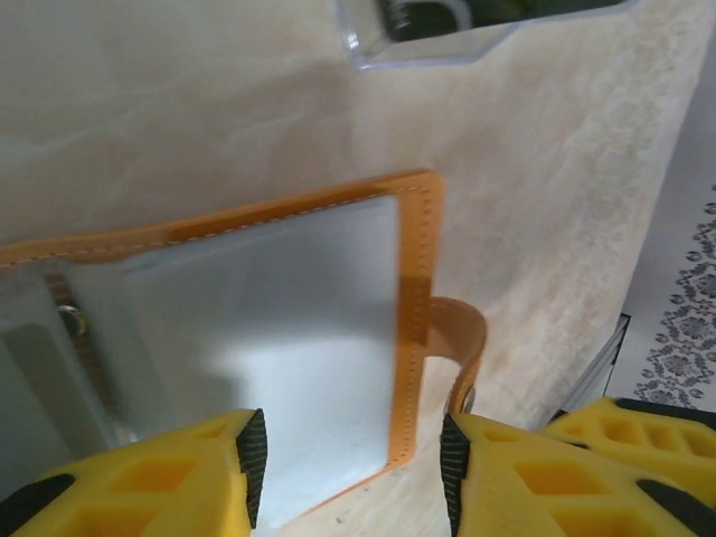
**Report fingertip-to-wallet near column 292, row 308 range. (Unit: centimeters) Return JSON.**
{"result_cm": 3.4}

